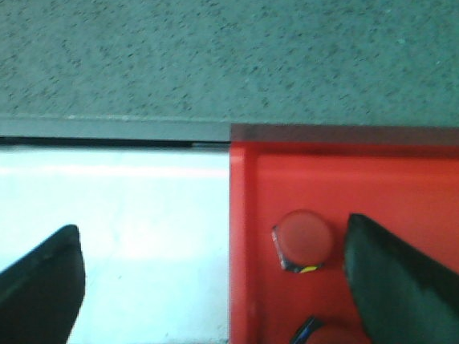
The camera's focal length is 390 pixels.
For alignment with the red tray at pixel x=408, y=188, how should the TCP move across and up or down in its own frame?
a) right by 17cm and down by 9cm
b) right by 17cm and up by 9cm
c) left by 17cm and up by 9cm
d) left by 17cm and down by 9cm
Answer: a
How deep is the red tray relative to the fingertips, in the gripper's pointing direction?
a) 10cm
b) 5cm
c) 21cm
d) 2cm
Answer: c
